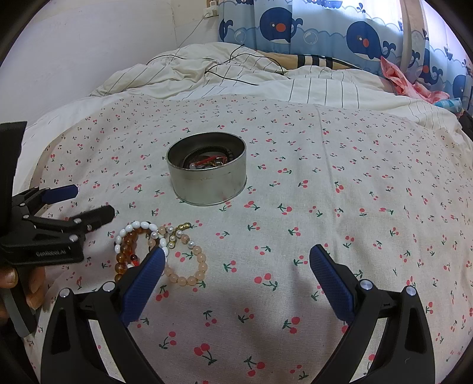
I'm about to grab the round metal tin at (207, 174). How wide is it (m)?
About 0.085 m, judging by the image.
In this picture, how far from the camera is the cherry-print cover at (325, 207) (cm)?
The camera is 17.0 cm from the cherry-print cover at (325, 207).
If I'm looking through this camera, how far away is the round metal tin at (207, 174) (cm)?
Depth: 17.3 cm.
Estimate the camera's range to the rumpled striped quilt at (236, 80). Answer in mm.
The rumpled striped quilt at (236, 80) sits about 540 mm away.
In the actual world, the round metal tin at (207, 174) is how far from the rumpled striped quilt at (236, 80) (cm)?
It comes to 53.5 cm.
